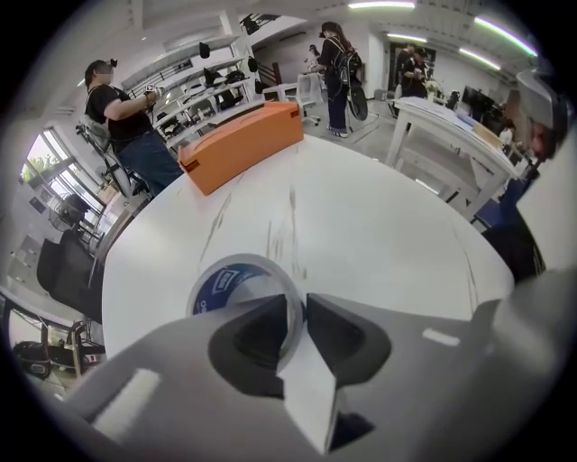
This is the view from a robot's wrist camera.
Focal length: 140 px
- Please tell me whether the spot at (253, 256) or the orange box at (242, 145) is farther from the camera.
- The orange box at (242, 145)
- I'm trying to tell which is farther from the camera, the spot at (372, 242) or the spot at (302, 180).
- The spot at (302, 180)
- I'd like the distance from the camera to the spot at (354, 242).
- 139 millimetres
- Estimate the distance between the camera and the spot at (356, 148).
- 1553 millimetres
